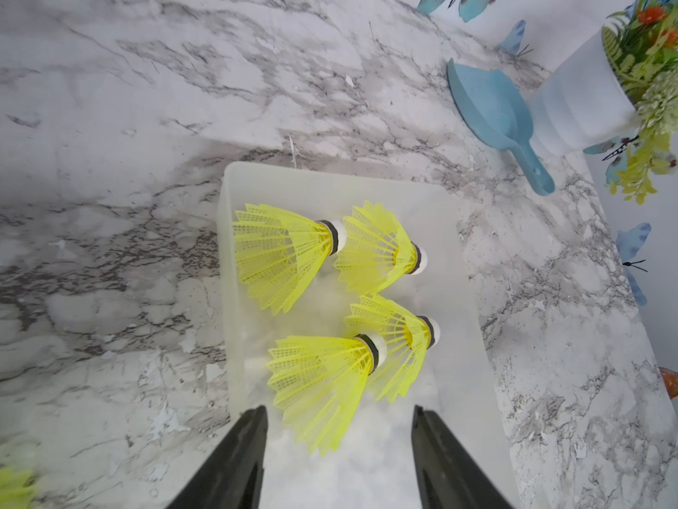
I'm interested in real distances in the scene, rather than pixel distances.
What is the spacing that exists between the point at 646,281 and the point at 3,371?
0.811 m

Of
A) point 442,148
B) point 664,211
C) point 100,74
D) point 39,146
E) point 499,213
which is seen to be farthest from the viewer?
point 664,211

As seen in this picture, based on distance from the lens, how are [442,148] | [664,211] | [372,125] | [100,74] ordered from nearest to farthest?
[100,74]
[372,125]
[442,148]
[664,211]

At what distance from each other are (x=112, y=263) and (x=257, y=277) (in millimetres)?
81

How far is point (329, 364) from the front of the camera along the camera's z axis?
0.172 m

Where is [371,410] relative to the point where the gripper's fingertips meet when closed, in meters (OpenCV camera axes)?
(0.025, 0.058, 0.119)

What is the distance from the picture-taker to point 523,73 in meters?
0.496

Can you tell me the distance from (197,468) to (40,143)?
19.3 centimetres

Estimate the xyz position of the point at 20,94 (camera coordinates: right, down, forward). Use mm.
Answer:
(-181, -85, 162)

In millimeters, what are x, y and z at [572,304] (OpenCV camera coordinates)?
(316, 64, 388)

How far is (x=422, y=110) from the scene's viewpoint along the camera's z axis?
338mm

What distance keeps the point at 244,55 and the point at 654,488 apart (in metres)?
0.681

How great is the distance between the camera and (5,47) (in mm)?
165

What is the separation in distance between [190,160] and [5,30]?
114mm

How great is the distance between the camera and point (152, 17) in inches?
8.31

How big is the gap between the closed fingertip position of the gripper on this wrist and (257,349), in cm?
10.7

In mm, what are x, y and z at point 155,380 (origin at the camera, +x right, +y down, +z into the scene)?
(-103, 66, 159)

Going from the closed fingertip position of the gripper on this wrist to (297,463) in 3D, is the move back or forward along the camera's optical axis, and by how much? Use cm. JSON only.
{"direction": "forward", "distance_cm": 8.7}

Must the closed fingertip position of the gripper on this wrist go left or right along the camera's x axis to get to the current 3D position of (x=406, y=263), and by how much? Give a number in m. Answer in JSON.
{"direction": "right", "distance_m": 0.051}

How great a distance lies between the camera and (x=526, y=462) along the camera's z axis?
277mm

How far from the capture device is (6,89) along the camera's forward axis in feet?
0.526

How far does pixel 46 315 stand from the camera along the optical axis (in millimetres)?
144

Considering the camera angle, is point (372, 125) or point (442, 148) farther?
point (442, 148)

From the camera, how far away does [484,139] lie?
0.375 m

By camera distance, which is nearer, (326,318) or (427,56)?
(326,318)

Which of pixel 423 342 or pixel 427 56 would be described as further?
pixel 427 56

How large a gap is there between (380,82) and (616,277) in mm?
489
